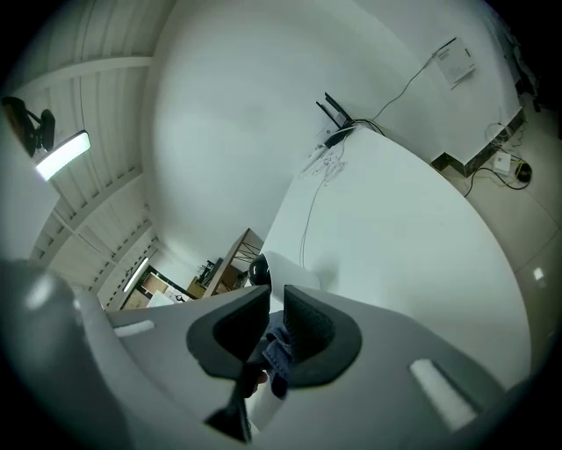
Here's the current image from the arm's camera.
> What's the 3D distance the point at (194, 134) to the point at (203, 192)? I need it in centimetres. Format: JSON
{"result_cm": 66.1}
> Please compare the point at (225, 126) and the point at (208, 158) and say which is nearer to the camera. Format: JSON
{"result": "point at (225, 126)"}
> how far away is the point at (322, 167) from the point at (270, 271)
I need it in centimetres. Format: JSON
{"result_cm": 52.8}
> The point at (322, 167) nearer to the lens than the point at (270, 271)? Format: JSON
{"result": false}
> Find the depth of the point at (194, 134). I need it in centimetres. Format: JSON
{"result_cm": 97.1}
